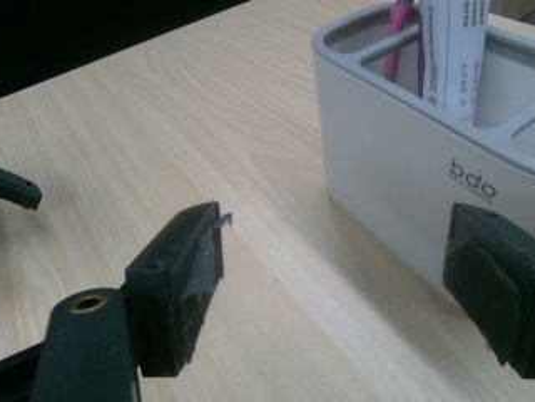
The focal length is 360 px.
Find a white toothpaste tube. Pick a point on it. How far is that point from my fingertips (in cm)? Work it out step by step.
Where the fingertips would meet: at (329, 222), depth ≈ 11.2 cm
White toothpaste tube: at (455, 19), depth ≈ 16.2 cm
Ahead = object depth - fingertip depth = 16.2 - 11.2 = 5.0 cm
Right of the fingertips ≈ 6.1 cm
Down from the fingertips ≈ -8.8 cm
Distance = √(ahead² + right² + down²) = √(5.0² + 6.1² + (-8.8)²) = 11.8 cm
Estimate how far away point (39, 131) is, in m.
0.353
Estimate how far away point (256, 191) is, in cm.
27.7
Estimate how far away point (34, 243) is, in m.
0.264
